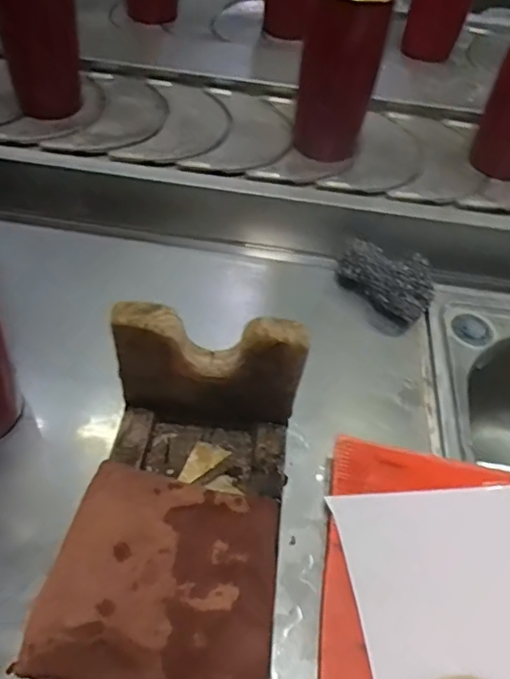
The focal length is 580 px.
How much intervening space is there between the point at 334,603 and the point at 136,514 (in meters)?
0.137

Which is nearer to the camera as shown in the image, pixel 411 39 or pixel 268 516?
pixel 268 516

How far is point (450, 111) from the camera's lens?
2.423 ft

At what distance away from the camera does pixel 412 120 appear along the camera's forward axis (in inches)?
28.76

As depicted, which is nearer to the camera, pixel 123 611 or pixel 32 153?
pixel 123 611

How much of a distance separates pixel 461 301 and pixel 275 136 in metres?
0.305

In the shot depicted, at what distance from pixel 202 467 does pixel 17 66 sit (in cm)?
49.4

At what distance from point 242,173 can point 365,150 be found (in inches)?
6.02

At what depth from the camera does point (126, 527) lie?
331mm

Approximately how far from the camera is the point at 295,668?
34.3 centimetres

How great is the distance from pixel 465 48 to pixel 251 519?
0.817m

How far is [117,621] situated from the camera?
0.306m

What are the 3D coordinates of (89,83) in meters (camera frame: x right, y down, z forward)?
(-0.208, -0.320, 0.720)

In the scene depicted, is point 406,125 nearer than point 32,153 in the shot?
No

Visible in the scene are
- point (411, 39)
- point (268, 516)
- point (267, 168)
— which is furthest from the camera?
point (411, 39)

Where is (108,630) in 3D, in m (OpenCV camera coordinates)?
(-0.077, 0.153, 0.302)

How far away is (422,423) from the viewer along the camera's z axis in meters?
0.476

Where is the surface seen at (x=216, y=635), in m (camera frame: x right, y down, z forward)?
(-0.021, 0.158, 0.307)

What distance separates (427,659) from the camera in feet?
1.145

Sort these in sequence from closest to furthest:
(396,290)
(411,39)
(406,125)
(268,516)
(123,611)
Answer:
(123,611) → (268,516) → (396,290) → (406,125) → (411,39)

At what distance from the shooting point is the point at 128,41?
85.2cm

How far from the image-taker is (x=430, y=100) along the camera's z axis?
746mm

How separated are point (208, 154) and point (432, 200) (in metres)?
0.255
